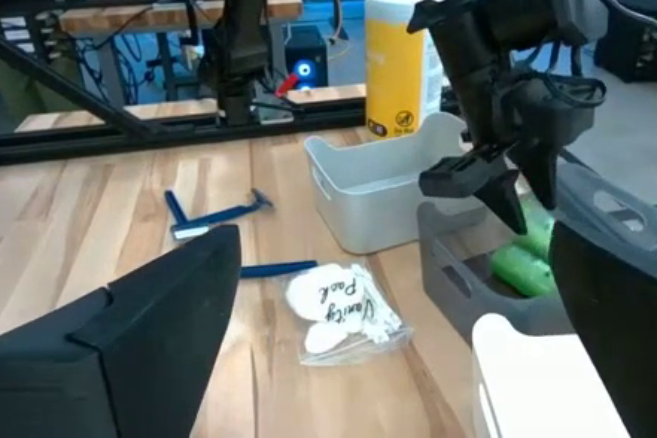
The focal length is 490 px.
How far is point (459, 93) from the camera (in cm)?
40.3
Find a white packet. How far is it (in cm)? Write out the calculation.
Position in the image: (355, 331)
Endpoints: (337, 264), (358, 360)
Size in pixels = sqrt((358 - 337)**2 + (360 - 264)**2) = 98 px
Real size ~ 8.7 cm
Depth = focal length * real size / size in pixels = 490 * 8.7 / 98 = 43.5 cm
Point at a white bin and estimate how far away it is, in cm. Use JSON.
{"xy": [365, 175], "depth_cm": 60.6}
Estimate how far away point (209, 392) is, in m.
0.365
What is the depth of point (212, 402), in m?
0.358
